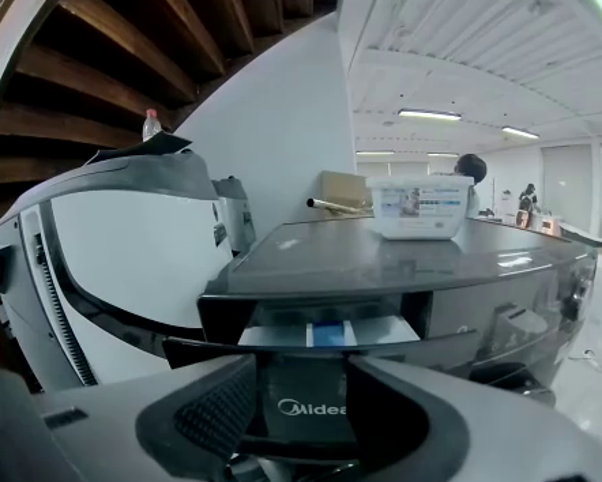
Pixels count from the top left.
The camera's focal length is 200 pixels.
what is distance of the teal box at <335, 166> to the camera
not in this picture
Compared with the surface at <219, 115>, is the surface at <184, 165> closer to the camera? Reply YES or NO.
YES
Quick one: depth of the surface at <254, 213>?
1.55 m
